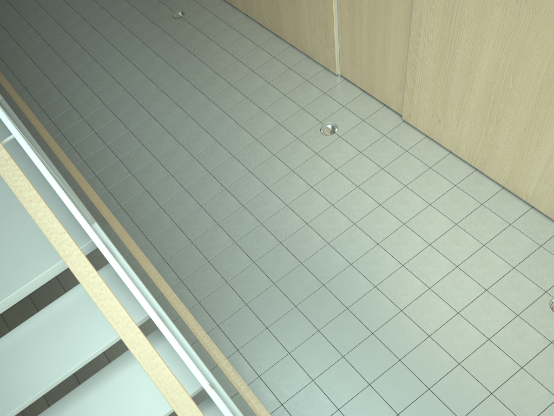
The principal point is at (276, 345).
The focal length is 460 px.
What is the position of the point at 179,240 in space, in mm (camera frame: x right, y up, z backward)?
(-983, 1056, -4628)

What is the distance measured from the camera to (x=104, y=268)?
9.10ft

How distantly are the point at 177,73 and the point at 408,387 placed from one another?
487cm

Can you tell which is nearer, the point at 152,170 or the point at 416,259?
the point at 416,259

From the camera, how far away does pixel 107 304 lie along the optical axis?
1.83m

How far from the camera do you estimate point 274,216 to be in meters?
4.55

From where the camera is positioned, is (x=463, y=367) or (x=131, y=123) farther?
(x=131, y=123)

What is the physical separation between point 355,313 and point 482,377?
3.72ft

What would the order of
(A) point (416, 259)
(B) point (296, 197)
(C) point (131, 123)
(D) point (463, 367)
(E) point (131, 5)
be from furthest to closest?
(E) point (131, 5)
(C) point (131, 123)
(B) point (296, 197)
(A) point (416, 259)
(D) point (463, 367)

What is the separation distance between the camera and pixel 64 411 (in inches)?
102

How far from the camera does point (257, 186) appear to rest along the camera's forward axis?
4.76 metres

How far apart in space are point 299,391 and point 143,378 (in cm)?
151

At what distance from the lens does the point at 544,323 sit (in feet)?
12.0

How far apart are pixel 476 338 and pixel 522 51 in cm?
210

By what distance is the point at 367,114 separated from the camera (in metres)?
4.93

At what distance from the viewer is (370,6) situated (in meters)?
4.24

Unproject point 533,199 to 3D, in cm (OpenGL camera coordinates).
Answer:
(226, 129, -405)

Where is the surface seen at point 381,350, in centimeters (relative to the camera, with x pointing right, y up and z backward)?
(86, -4, -379)

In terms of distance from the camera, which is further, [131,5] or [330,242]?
[131,5]

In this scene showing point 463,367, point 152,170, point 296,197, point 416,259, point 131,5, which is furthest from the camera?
point 131,5

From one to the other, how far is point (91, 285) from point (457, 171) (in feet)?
12.6

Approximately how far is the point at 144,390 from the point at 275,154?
336cm

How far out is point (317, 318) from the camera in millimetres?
4008
